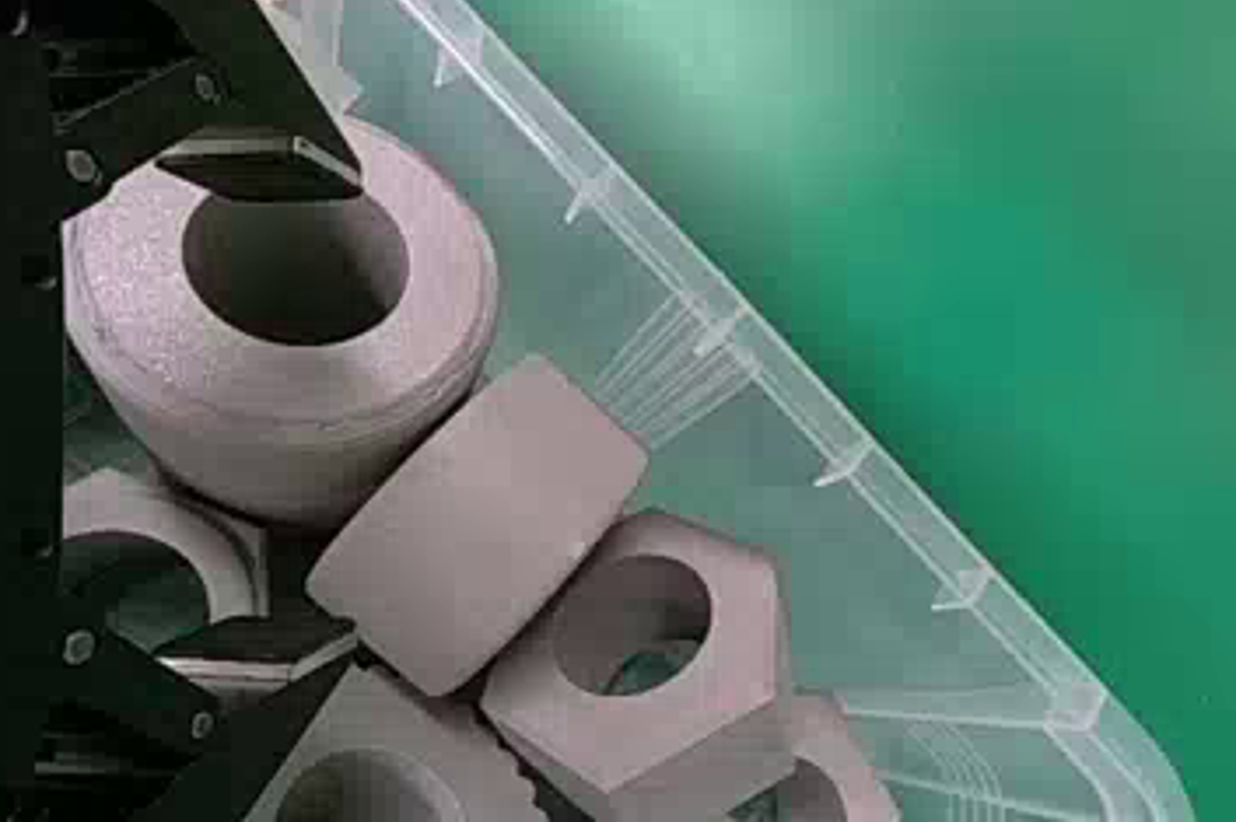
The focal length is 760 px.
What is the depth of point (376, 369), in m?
0.18
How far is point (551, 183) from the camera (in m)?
0.20
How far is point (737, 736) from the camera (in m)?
0.21
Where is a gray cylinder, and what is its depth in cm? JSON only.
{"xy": [488, 522], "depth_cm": 18.9}
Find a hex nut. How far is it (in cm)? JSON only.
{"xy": [740, 648], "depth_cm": 21.4}
